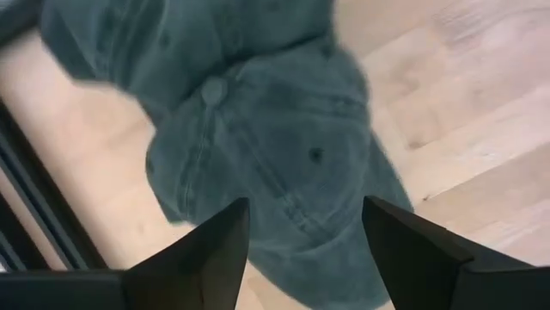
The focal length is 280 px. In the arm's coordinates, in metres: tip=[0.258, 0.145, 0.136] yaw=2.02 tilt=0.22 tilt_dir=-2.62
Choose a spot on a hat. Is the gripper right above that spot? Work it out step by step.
Hat: at (284, 164)
Spot straight below the gripper: (296, 179)
Gap right in the image ≈ -0.007 m
Gap up in the image ≈ 0.009 m
Image right, in the arm's axes = (cos(yaw), sin(yaw)) = (cos(2.02), sin(2.02)) = (-0.434, 0.901)
Image up, in the arm's axes = (-sin(yaw), cos(yaw)) = (-0.901, -0.434)
Move = gap right * image right + gap up * image up = -0.007 * (-0.434, 0.901) + 0.009 * (-0.901, -0.434) = (-0.005, -0.010) m
New position = tip + move = (0.258, 0.145) + (-0.005, -0.010) = (0.253, 0.135) m
Distance to move = sqrt((-0.005)^2 + (-0.010)^2) = 0.011 m
Lined up (within 0.02 m)? 0.011 < 0.02, so yes
